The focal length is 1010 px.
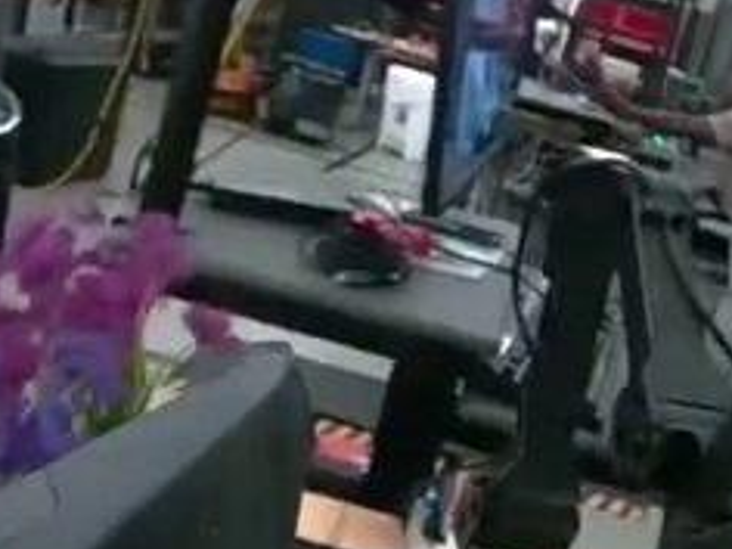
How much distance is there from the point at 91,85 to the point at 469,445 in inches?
145.04

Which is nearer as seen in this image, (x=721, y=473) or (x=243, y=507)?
(x=243, y=507)

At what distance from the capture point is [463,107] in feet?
3.687

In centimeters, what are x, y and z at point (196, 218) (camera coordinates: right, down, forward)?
(-20.0, -7.0, 127.4)

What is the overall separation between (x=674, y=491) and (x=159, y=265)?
1.013 ft

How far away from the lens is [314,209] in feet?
4.360

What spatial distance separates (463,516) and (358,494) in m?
0.322

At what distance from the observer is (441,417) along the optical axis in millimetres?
1144

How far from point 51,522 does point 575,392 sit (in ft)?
2.349

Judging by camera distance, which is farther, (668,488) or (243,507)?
(668,488)

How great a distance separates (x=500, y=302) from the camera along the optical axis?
122.1cm

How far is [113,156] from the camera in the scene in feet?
15.166

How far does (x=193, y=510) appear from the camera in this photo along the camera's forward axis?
0.266 feet

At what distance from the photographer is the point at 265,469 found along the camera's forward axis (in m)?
0.095

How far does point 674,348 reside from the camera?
0.567 m

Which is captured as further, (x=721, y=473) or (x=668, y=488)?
(x=668, y=488)

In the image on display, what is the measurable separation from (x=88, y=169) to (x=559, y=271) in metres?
4.077

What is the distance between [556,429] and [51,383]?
0.378 metres

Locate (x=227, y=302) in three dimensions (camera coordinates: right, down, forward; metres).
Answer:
(-0.148, 0.029, 1.160)

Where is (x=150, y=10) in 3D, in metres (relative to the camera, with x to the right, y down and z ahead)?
(-0.983, -1.233, 4.817)

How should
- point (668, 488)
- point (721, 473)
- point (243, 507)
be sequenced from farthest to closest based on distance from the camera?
point (668, 488)
point (721, 473)
point (243, 507)

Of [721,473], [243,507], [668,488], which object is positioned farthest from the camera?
[668,488]

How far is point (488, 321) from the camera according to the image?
3.795ft
